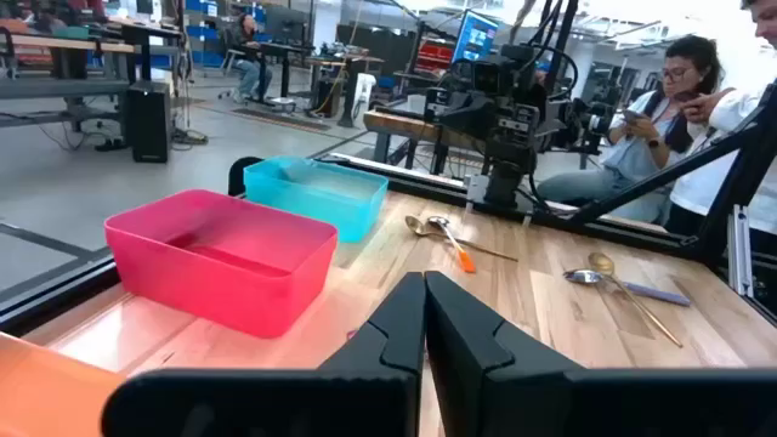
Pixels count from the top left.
**Question:** Looking at the image, how far left or right of the fingertips is the teal bin at x=322, y=199? Measure in mm. Tell me briefly.
**Answer:** Maybe 103 millimetres to the left.

**Question:** From the tips of the fingers, how far is it to the glossy pink bin at x=214, y=248? Measure in mm. Tell me briefly.
**Answer:** My estimate: 409 millimetres.

**Question:** How far does the arm still need to advance before the fingertips are even with the teal bin at x=322, y=199? Measure in mm. Tell me briefly.
**Answer:** Around 405 millimetres forward.

